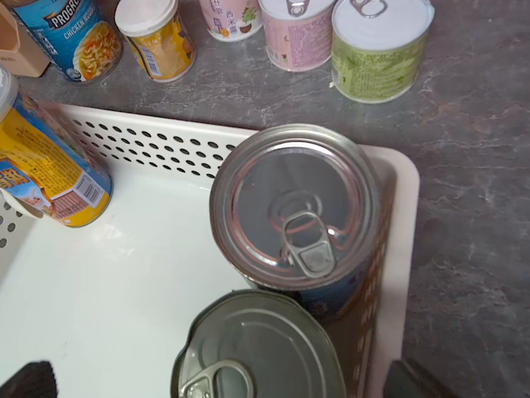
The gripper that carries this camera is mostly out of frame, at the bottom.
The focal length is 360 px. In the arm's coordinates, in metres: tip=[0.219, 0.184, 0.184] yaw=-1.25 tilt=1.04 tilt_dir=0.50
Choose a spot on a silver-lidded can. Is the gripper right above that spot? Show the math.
Silver-lidded can: pixel (257, 383)
Going straight down, the gripper lands at: (261, 396)
Offset right in the picture ≈ -0.002 m
Offset up in the picture ≈ 0.005 m
Picture right, in the arm's axes = (cos(yaw), sin(yaw)) = (cos(-1.25), sin(-1.25)) = (0.315, -0.949)
Picture up, in the arm's axes = (-sin(yaw), cos(yaw)) = (0.949, 0.315)
Move = offset right × picture right + offset up × picture up = -0.002 × (0.315, -0.949) + 0.005 × (0.949, 0.315) = (0.004, 0.003) m
New position = tip + move = (0.219, 0.184) + (0.004, 0.003) = (0.223, 0.187) m
Length of the move = √(0.004² + 0.003²) = 0.005 m
Lined up (within 0.02 m)? 0.005 < 0.02, so yes
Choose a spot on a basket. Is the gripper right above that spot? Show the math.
Basket: pixel (90, 297)
Going straight down, the gripper lands at: (261, 396)
Offset right in the picture ≈ -0.162 m
Offset up in the picture ≈ 0.074 m
Picture right, in the arm's axes = (cos(yaw), sin(yaw)) = (cos(-1.25), sin(-1.25)) = (0.315, -0.949)
Picture up, in the arm's axes = (-sin(yaw), cos(yaw)) = (0.949, 0.315)
Move = offset right × picture right + offset up × picture up = -0.162 × (0.315, -0.949) + 0.074 × (0.949, 0.315) = (0.019, 0.177) m
New position = tip + move = (0.219, 0.184) + (0.019, 0.177) = (0.238, 0.361) m
Length of the move = √(0.019² + 0.177²) = 0.178 m
Lined up (within 0.02 m)? 0.178 ≥ 0.02, so no
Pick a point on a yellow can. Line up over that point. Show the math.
Yellow can: pixel (147, 17)
Going straight down, the gripper lands at: (261, 396)
Offset right in the picture ≈ -0.099 m
Offset up in the picture ≈ 0.304 m
Picture right, in the arm's axes = (cos(yaw), sin(yaw)) = (cos(-1.25), sin(-1.25)) = (0.315, -0.949)
Picture up, in the arm's axes = (-sin(yaw), cos(yaw)) = (0.949, 0.315)
Move = offset right × picture right + offset up × picture up = -0.099 × (0.315, -0.949) + 0.304 × (0.949, 0.315) = (0.257, 0.190) m
New position = tip + move = (0.219, 0.184) + (0.257, 0.190) = (0.476, 0.374) m
Length of the move = √(0.257² + 0.190²) = 0.320 m
Lined up before moving (within 0.02 m)? 0.320 ≥ 0.02, so no
